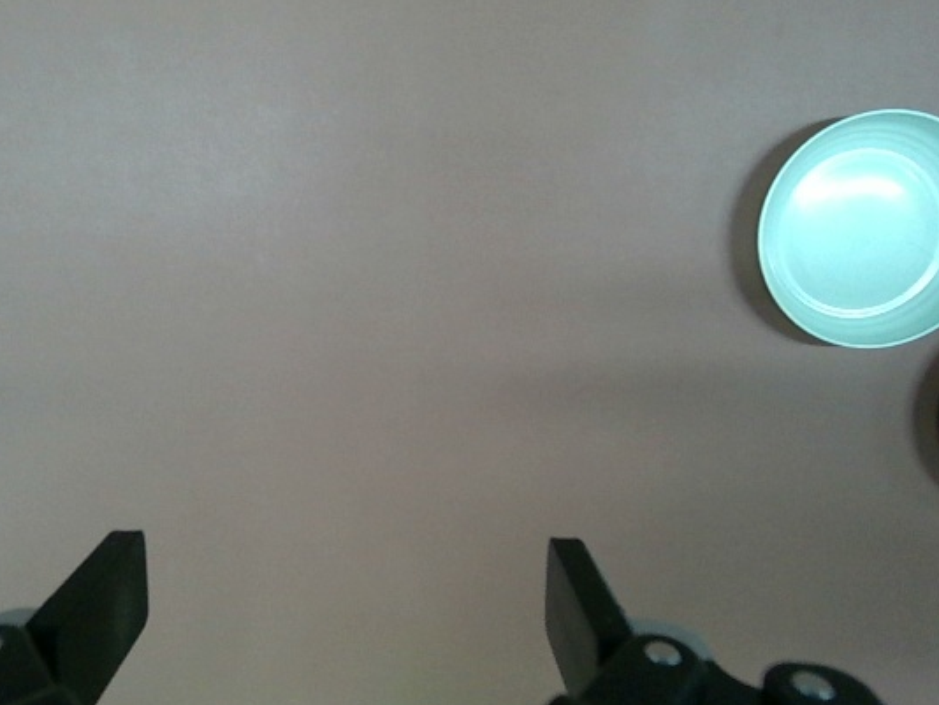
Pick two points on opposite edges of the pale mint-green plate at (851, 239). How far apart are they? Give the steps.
True size ≈ 19.4 cm
Edge pixels: (852, 116), (852, 347)
Apparent size = 347 - 116 = 231 px
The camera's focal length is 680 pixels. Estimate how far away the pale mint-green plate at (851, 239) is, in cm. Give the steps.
Depth = focal length · true size / apparent size = 680 · 19.4 / 231 = 57.1 cm
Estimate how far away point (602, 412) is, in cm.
62.1
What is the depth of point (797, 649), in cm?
64.7
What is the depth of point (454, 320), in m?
0.614
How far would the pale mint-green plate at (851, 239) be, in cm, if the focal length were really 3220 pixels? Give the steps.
Depth = focal length · true size / apparent size = 3220 · 19.4 / 231 = 270.4 cm
